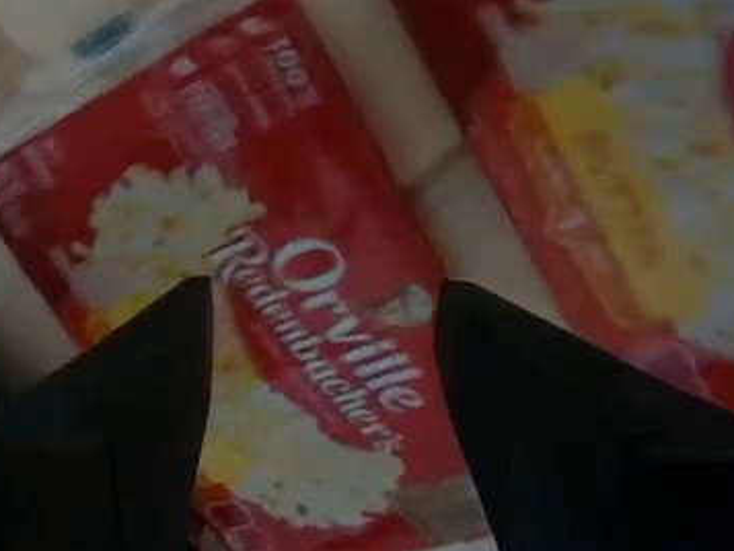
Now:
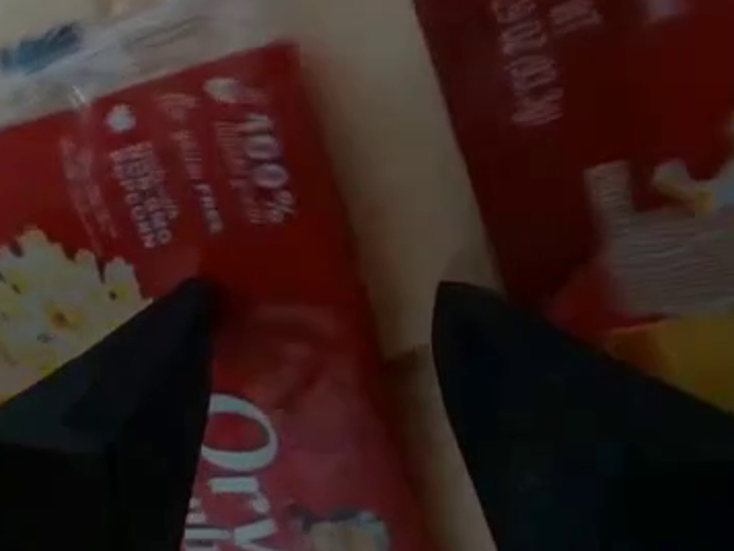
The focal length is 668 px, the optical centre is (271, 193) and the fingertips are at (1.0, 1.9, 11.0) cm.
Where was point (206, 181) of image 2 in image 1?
[252, 93]
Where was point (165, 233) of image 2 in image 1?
[231, 138]
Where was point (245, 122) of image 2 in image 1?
[271, 44]
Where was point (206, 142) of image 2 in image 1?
[247, 66]
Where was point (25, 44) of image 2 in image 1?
[92, 34]
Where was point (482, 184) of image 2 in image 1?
[426, 40]
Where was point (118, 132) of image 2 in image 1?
[183, 75]
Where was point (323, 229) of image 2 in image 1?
[341, 102]
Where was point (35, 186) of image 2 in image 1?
[130, 130]
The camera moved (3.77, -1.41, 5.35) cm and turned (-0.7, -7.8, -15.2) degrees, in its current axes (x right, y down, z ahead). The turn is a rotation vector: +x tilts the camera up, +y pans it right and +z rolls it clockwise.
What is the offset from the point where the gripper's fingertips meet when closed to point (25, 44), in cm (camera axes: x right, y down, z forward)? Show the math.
Same point in image 1: (92, 34)
Lens distortion: small
Without the rotation = (92, 34) rotated by (0.7, 7.8, 15.2) degrees = (233, 0)
Shift in x = 233 - 25 = 208 px
Pixels from centre = 233 - 271 = -38 px
Depth = (focal length * move right - pixels from centre * move ahead) / shift = (668 * 3.77 - (-38) * 5.35) / 208 = (2518.36 - (-203.3)) / 208 = 2721.66 / 208 = 13.1 cm
Right of the camera = (x - centre x) * depth / focal length = (25 - 271) * 13.1 / 668 = -4.8 cm
Down from the camera = (y - centre y) * depth / focal length = (44 - 193) * 13.1 / 668 = -2.9 cm
From the fingertips = (right, down, depth) - fingertips = (-4.8, -2.9, 13.1) - (1.0, 1.9, 11.0) = (-5.8, -4.8, 2.1) cm
Between the fingers? no
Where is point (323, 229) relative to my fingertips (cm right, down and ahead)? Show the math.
Same point in image 1: (341, 102)
Lens distortion: small
Without the rotation = (341, 102) rotated by (0.7, 7.8, 15.2) degrees = (457, 126)
Shift in x = 457 - 323 = 134 px
Pixels from centre = 457 - 271 = 186 px
Depth = (focal length * move right - pixels from centre * move ahead) / shift = (668 * 3.77 - 186 * 5.35) / 134 = (2518.36 - 995.1) / 134 = 1523.26 / 134 = 11.4 cm
Right of the camera = (x - centre x) * depth / focal length = (323 - 271) * 11.4 / 668 = 0.9 cm
Down from the camera = (y - centre y) * depth / focal length = (229 - 193) * 11.4 / 668 = 0.6 cm
From the fingertips = (right, down, depth) - fingertips = (0.9, 0.6, 11.4) - (1.0, 1.9, 11.0) = (-0.1, -1.3, 0.4) cm
Between the fingers? maybe
